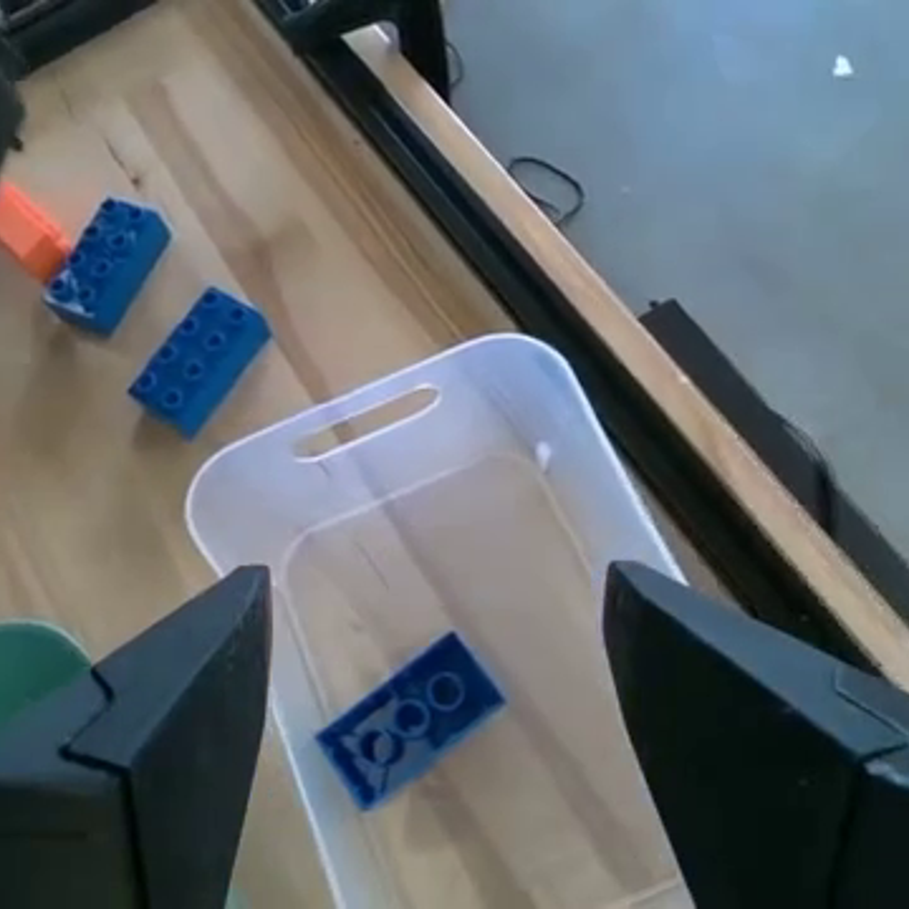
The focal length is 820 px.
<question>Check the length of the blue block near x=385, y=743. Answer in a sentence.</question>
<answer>The overall length of the blue block near x=385, y=743 works out to 6.3 centimetres.</answer>
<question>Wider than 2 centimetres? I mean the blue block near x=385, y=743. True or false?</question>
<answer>true</answer>
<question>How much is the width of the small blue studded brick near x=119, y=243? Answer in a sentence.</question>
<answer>To fit around the small blue studded brick near x=119, y=243, the fingers should spread 3.8 centimetres.</answer>
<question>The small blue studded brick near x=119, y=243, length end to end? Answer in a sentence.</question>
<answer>The longest measurement of the small blue studded brick near x=119, y=243 is around 6.7 centimetres.</answer>
